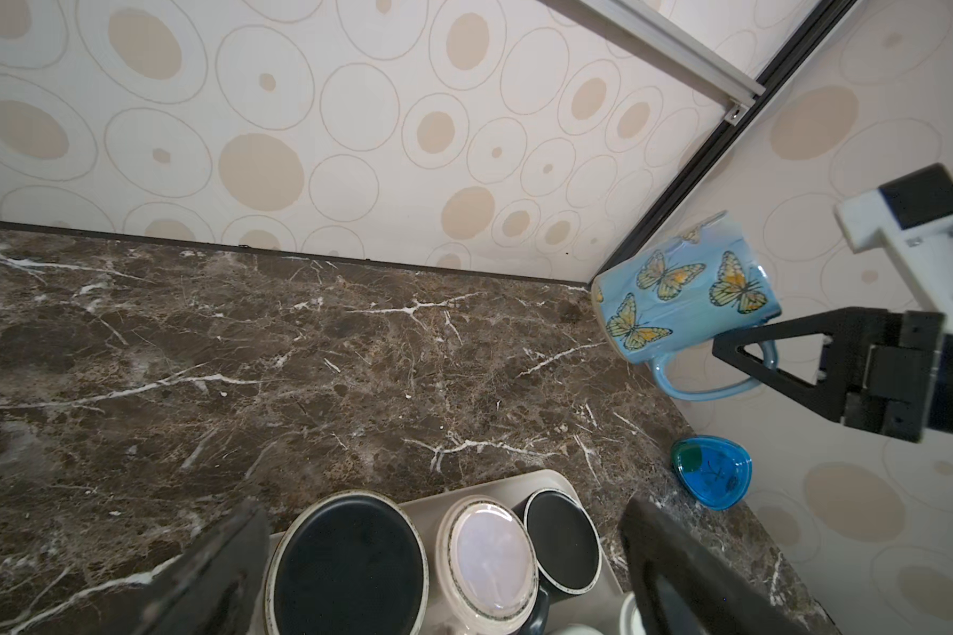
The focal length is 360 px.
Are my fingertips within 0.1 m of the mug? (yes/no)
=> No.
